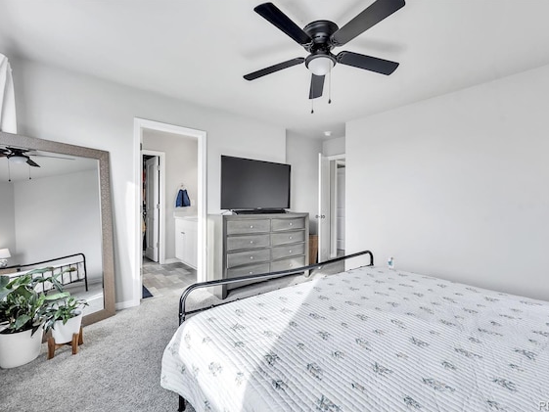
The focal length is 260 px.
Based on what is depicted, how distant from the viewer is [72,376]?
5.96 feet

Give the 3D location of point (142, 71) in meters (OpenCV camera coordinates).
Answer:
(-1.29, -1.32, 2.60)

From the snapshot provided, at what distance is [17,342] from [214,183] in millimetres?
2355

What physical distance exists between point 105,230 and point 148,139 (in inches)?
101

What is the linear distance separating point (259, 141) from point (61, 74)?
238cm

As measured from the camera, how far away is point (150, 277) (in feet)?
13.6

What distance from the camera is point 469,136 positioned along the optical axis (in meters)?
2.72

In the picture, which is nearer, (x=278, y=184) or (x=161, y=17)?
(x=161, y=17)

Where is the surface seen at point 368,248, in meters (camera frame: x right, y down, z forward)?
(1.39, 0.62, 3.67)

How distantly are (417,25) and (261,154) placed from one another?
2668 mm

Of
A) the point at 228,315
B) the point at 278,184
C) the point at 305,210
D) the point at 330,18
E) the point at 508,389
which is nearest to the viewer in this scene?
the point at 508,389

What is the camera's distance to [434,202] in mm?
2991

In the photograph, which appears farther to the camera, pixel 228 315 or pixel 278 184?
pixel 278 184

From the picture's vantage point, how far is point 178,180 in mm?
5129

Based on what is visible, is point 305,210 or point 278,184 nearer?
point 278,184

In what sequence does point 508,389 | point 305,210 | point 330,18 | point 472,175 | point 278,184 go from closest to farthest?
point 508,389
point 330,18
point 472,175
point 278,184
point 305,210

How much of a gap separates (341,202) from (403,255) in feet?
9.58

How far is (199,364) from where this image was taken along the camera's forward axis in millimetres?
1121

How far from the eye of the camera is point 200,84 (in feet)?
9.29

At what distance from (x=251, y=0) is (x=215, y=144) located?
2135mm

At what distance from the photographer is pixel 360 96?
3029 millimetres

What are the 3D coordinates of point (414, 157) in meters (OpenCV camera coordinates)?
(1.80, -0.63, 3.17)

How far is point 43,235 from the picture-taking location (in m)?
2.41
